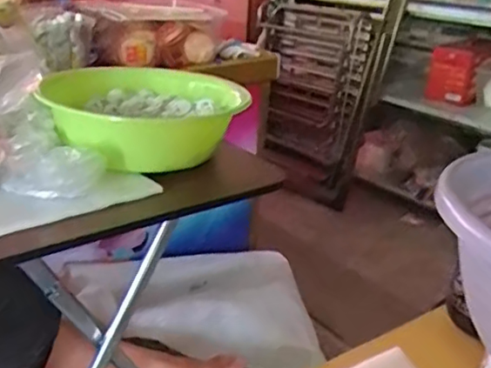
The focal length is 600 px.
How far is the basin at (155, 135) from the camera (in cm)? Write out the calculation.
Opposite edges: (34, 95), (251, 103)
Physical span ≈ 35.4 cm
Apparent span = √((251 - 34)² + (103 - 95)²) = 217 px
Depth = focal length × physical span / apparent span = 600 × 35.4 / 217 = 97.9 cm
